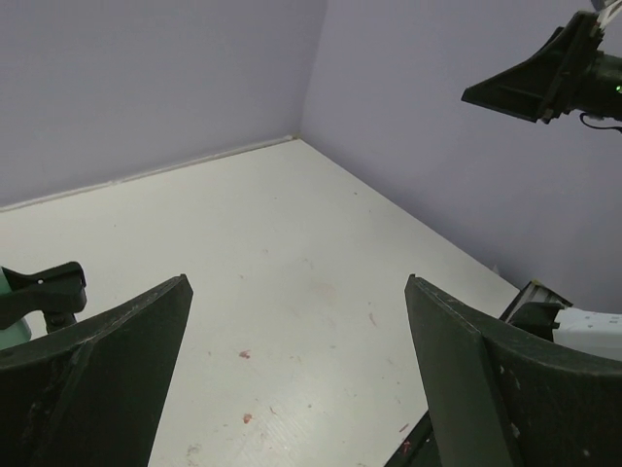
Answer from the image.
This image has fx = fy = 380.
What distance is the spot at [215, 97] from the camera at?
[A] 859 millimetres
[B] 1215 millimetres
[A] 859 millimetres

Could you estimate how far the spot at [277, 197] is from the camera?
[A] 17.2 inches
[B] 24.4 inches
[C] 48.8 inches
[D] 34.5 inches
[D] 34.5 inches

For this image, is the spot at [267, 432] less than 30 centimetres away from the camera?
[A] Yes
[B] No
[B] No

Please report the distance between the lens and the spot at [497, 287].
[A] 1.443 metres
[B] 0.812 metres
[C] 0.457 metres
[B] 0.812 metres

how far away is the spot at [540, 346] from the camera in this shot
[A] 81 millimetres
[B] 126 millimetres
[A] 81 millimetres

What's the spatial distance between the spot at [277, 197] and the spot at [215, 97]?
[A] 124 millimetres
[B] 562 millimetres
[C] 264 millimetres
[C] 264 millimetres

